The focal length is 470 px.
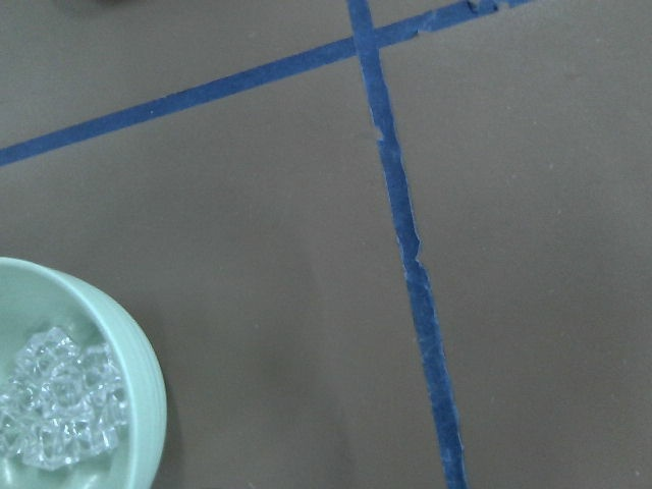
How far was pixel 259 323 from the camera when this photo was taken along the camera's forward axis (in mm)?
222

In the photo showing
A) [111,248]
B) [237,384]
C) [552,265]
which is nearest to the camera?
[552,265]

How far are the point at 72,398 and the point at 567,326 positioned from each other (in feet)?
0.741

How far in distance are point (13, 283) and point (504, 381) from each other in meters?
0.214

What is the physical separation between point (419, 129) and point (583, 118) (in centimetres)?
6.7

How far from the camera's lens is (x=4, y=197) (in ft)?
0.866

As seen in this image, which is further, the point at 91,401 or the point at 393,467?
the point at 91,401

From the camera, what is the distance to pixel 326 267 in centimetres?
21.6

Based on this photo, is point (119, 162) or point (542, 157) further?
point (119, 162)

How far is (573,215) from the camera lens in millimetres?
193

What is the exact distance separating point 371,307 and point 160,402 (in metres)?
0.098

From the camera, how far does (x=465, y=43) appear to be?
0.688 ft

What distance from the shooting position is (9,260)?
187mm

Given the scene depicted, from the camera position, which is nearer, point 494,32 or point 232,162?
point 494,32

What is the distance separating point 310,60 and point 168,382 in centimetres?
17.1

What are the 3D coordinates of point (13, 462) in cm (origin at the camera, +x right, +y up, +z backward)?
(-15.4, -10.8, -23.0)

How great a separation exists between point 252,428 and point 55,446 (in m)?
0.096

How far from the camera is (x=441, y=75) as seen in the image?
0.692ft

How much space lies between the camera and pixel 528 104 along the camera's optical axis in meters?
0.201

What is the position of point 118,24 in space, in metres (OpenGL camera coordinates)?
(-0.113, 0.118, -0.255)

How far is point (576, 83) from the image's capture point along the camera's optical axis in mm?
197

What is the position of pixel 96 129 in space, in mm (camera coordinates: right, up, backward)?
(-124, 61, -253)

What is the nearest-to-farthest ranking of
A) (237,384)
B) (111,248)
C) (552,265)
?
(552,265), (237,384), (111,248)
